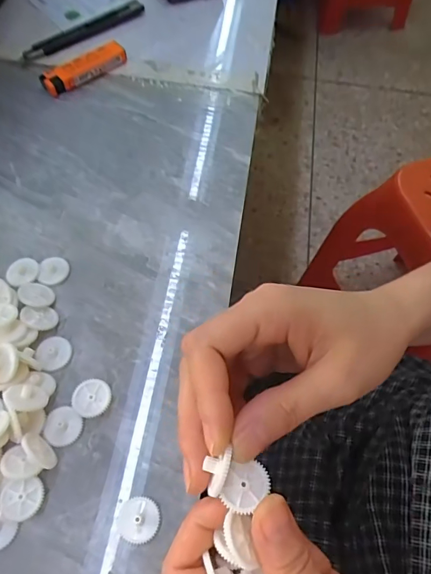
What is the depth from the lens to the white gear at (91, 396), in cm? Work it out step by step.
Opposite edges: (71, 398), (111, 398)
True span parallel to the image plane ≈ 2.3 cm
Apparent span = 111 - 71 = 40 px
Focal length ≈ 430 px
Distance = focal length · true span / apparent span = 430 · 2.3 / 40 = 24.7 cm
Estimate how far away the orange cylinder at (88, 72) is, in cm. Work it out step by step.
Opposite edges: (43, 87), (125, 49)
True span parallel to the image plane ≈ 8.2 cm
Apparent span = √((125 - 43)² + (87 - 49)²) = 90 px
Distance = focal length · true span / apparent span = 430 · 8.2 / 90 = 39.2 cm
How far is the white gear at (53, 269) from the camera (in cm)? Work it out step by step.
Opposite edges: (39, 271), (69, 271)
True span parallel to the image plane ≈ 2.1 cm
Apparent span = 69 - 39 = 30 px
Distance = focal length · true span / apparent span = 430 · 2.1 / 30 = 30.1 cm
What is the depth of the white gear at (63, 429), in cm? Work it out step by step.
Opposite edges: (63, 406), (63, 447)
True span parallel to the image plane ≈ 2.3 cm
Apparent span = 447 - 406 = 41 px
Distance = focal length · true span / apparent span = 430 · 2.3 / 41 = 24.1 cm
